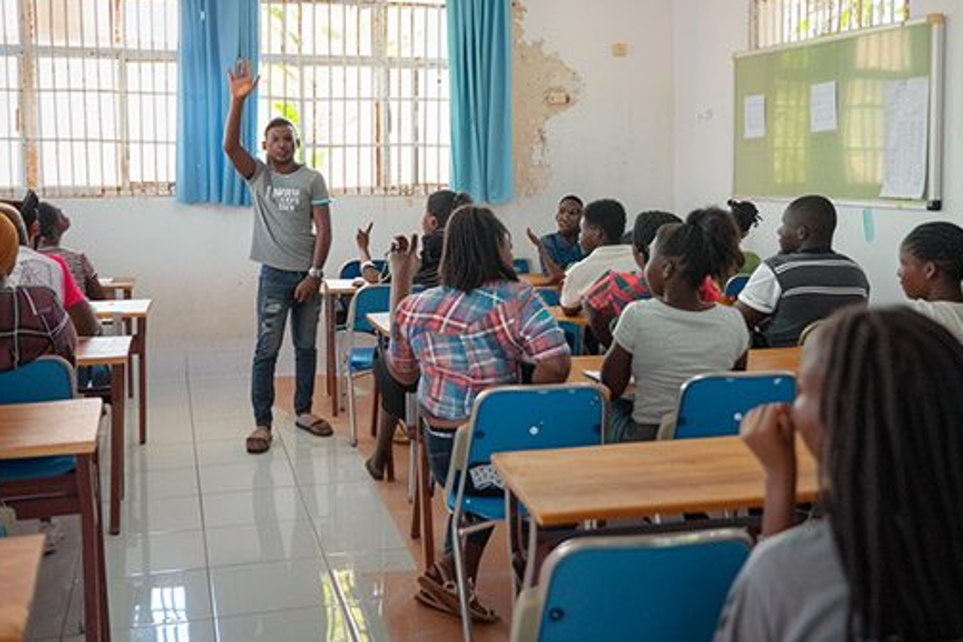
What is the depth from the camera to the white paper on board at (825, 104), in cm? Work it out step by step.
Edges: (822, 82), (824, 132)
Actual size across the line of sight: about 31.0 cm
Apparent size = sqrt((824 - 822)^2 + (132 - 82)^2) = 50 px
Focal length: about 1000 px
Distance from the camera = focal length * actual size / apparent size = 1000 * 31.0 / 50 = 620.0 cm
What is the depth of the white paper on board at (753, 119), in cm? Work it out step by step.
Edges: (754, 94), (754, 139)
Actual size across the line of sight: about 30.6 cm
Apparent size = 139 - 94 = 45 px
Distance from the camera = focal length * actual size / apparent size = 1000 * 30.6 / 45 = 680.0 cm
